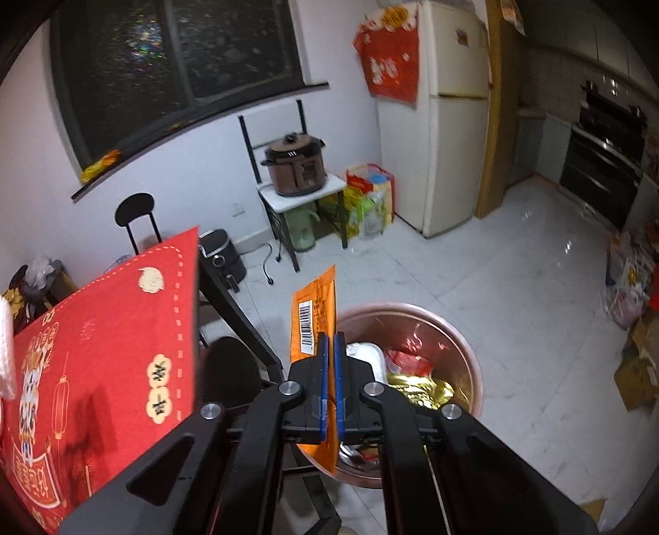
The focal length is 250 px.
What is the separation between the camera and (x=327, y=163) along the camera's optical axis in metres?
1.530

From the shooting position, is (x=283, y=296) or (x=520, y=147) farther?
(x=520, y=147)

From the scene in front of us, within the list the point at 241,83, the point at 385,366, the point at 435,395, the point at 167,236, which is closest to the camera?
the point at 435,395

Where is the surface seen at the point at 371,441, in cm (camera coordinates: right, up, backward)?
(1.4, -5.4, -6.8)

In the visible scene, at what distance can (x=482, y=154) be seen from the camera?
3.969ft

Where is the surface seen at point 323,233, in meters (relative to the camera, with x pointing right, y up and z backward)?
(-0.027, 0.257, -1.630)

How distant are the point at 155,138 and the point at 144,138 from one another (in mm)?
124

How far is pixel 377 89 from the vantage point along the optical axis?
1.137 meters

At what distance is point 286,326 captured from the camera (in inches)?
47.54

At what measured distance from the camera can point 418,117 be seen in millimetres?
1028

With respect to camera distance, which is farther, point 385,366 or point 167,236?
point 167,236

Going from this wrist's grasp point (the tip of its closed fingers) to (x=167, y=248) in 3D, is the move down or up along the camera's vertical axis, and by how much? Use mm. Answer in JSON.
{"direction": "up", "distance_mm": 98}

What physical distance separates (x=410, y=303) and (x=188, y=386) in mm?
1091

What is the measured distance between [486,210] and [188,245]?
1.811 m

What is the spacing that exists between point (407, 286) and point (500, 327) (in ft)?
1.758

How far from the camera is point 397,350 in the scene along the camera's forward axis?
15.88 inches

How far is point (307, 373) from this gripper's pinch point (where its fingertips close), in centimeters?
3.7

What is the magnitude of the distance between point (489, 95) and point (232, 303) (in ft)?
5.383

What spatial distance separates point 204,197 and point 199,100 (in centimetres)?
58.0

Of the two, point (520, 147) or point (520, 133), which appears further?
point (520, 147)

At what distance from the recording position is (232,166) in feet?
4.126

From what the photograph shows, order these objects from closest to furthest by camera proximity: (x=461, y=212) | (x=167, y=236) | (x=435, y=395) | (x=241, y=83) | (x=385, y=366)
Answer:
(x=435, y=395), (x=385, y=366), (x=241, y=83), (x=167, y=236), (x=461, y=212)

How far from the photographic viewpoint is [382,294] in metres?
1.259

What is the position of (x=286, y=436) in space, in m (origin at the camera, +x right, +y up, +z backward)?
(-0.013, -0.052, -0.068)

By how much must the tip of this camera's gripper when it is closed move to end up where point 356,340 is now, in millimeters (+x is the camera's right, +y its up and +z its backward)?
(45, -71, -264)

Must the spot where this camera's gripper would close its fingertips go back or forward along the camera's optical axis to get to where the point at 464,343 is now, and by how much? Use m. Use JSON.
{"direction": "forward", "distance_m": 0.174}

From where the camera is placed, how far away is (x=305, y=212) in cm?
139.4
